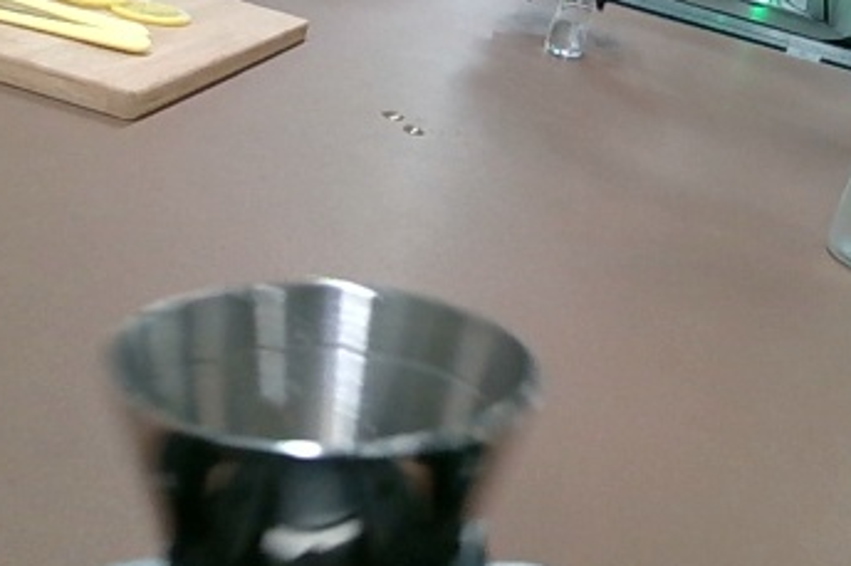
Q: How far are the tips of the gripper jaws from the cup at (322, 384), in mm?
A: 40 millimetres
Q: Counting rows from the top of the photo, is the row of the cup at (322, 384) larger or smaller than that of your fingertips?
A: smaller
